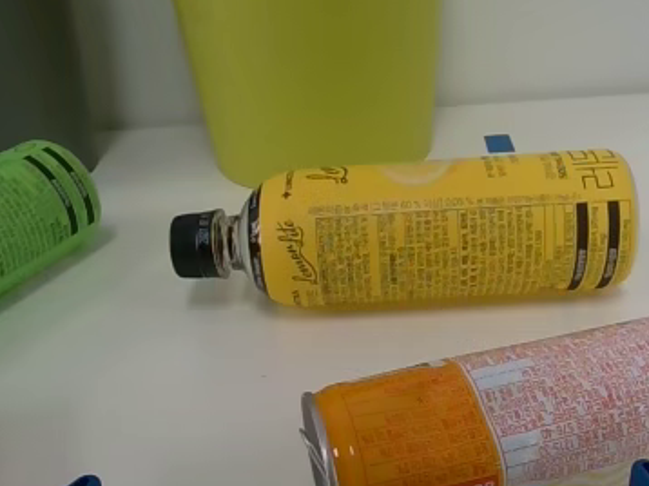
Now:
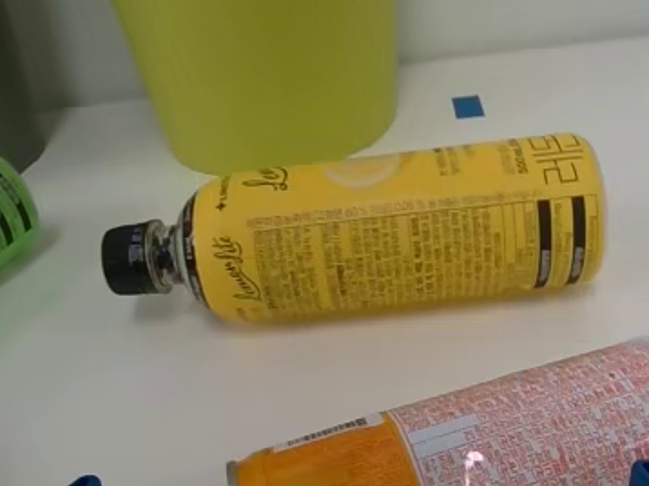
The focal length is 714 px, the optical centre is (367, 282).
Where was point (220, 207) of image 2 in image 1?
[285, 196]
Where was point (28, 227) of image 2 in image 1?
[91, 220]
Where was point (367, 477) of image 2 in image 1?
[434, 404]
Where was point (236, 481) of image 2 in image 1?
[315, 406]
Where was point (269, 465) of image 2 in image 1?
[345, 391]
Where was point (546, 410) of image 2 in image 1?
[594, 357]
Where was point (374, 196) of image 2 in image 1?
[427, 192]
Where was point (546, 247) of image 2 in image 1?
[583, 246]
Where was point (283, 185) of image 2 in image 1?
[344, 180]
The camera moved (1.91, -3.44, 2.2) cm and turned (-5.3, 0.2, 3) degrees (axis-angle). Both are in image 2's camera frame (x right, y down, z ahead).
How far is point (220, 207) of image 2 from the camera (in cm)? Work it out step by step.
In image 1: (285, 196)
Lens distortion: small
Corrected for the turn = (285, 196) rotated by (5.3, -0.2, -3) degrees = (275, 133)
Shift in y = 133 - 207 = -74 px
Pixels from centre = 133 - 282 = -149 px
Depth = (focal length × move down - pixels from centre × move ahead) / shift = (714 × (-3.44) - (-149) × 2.2) / (-74) = (-2456.16 - (-327.8)) / (-74) = -2128.36 / (-74) = 28.8 cm
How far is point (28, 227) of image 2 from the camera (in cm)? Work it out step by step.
In image 1: (91, 220)
Lens distortion: small
Corrected for the turn = (91, 220) rotated by (5.3, -0.2, -3) degrees = (80, 168)
Shift in y = 168 - 227 = -59 px
Pixels from centre = 168 - 282 = -114 px
Depth = (focal length × move down - pixels from centre × move ahead) / shift = (714 × (-3.44) - (-114) × 2.2) / (-59) = (-2456.16 - (-250.8)) / (-59) = -2205.36 / (-59) = 37.4 cm
